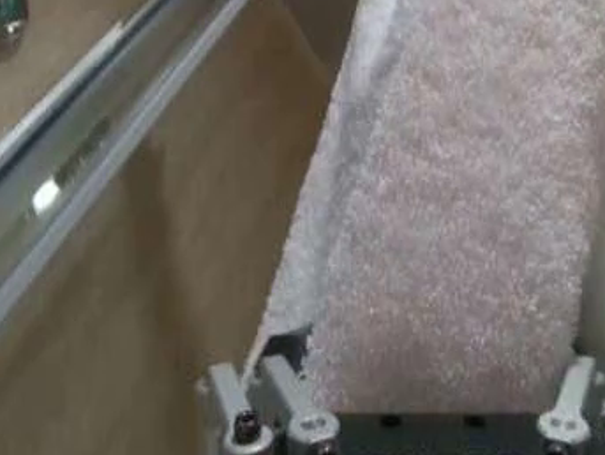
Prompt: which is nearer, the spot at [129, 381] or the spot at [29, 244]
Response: the spot at [29, 244]

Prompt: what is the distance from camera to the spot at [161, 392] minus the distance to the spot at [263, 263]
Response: -156 millimeters

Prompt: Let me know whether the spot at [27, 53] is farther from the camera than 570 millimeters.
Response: yes

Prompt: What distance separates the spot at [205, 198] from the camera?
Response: 955 millimeters

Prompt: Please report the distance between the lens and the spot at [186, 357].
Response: 883 millimeters

